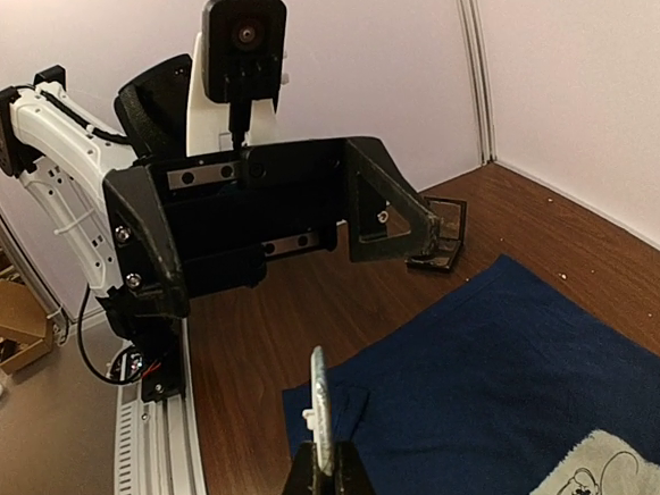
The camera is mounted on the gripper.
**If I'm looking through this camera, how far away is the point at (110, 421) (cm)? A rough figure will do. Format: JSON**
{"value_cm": 45}

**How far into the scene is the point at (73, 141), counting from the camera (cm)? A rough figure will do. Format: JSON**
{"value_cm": 29}

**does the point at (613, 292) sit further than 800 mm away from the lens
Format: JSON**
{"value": false}

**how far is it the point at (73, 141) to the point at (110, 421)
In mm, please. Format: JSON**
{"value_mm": 389}

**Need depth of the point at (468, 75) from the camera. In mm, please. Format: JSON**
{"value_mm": 749}

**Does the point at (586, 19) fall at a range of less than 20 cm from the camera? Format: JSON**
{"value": false}

